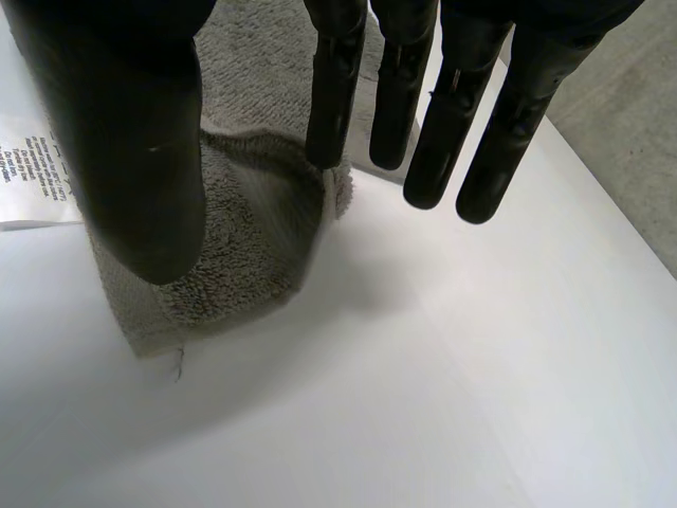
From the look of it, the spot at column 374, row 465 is 17.0 centimetres from the camera.
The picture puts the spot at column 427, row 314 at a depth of 22.6 centimetres.
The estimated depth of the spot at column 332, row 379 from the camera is 17.9 centimetres.
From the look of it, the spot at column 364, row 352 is 19.4 centimetres from the camera.
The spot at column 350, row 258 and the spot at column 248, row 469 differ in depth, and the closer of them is the spot at column 248, row 469.
